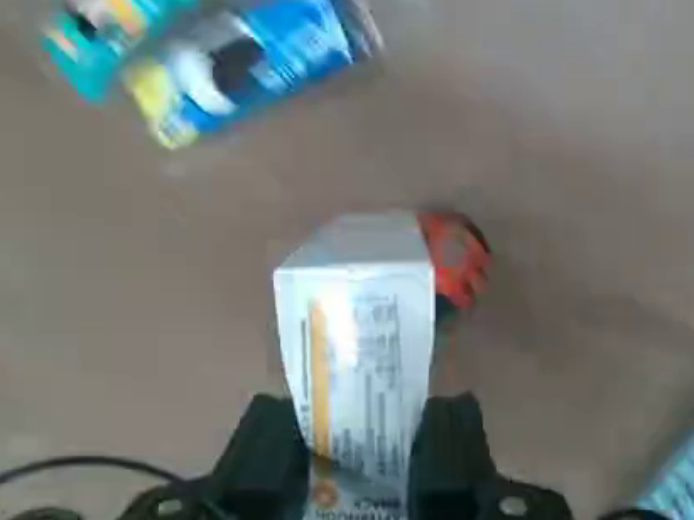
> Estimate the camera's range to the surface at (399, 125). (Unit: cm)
56.8cm
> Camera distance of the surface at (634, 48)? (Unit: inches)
19.6in
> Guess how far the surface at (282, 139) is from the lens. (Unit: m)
0.600m
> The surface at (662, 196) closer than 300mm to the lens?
nope
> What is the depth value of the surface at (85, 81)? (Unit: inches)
19.4in
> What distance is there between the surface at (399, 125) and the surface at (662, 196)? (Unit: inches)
9.2in
